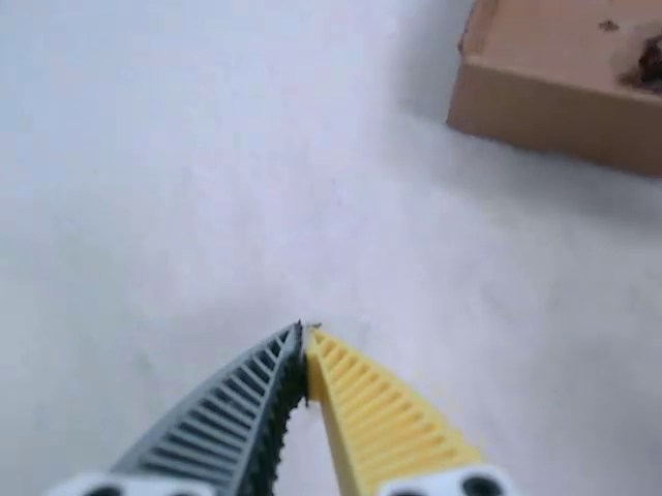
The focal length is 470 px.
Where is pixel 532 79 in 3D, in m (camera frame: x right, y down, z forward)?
(0.072, -0.060, 0.167)

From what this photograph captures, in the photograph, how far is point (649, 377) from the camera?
0.16m

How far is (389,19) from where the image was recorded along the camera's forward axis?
24.5 centimetres

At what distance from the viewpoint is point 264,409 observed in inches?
3.76

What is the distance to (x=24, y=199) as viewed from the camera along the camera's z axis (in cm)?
21.1

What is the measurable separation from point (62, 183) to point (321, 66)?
0.13m

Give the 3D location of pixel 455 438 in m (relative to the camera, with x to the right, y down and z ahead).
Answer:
(0.024, 0.036, 0.089)

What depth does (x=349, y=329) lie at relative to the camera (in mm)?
174

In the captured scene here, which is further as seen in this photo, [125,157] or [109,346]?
[125,157]

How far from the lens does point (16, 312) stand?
188 millimetres

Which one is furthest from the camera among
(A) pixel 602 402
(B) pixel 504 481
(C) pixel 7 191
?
(C) pixel 7 191

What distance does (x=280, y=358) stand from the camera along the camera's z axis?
0.368ft

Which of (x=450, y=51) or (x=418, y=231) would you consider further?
(x=450, y=51)

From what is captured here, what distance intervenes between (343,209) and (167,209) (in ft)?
0.25

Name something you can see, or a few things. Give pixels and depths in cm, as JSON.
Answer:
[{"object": "box", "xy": [559, 102], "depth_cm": 17.0}]

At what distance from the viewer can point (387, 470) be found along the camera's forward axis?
8.3 cm

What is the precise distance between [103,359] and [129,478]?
11.4cm

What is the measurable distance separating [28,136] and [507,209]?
22.5 centimetres
